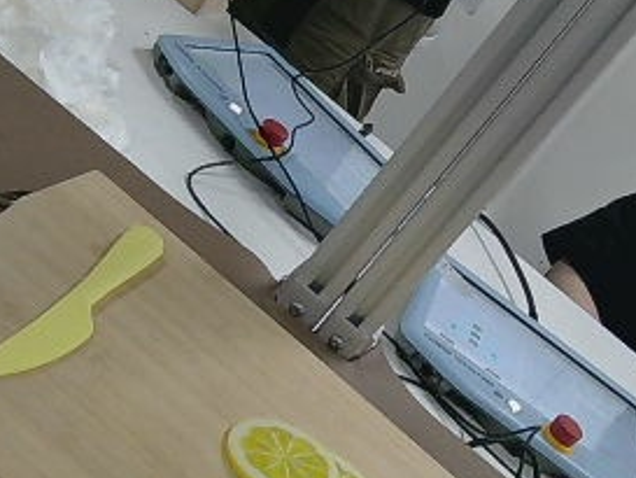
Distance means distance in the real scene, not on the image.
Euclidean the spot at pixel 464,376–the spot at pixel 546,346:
196 millimetres
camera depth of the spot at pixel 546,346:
1113 millimetres
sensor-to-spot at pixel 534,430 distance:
938 millimetres
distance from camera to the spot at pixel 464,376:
950 millimetres
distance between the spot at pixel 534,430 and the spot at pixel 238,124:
409 millimetres
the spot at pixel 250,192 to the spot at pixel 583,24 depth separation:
456 millimetres
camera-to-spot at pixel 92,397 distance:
491 millimetres
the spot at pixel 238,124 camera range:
1066 millimetres
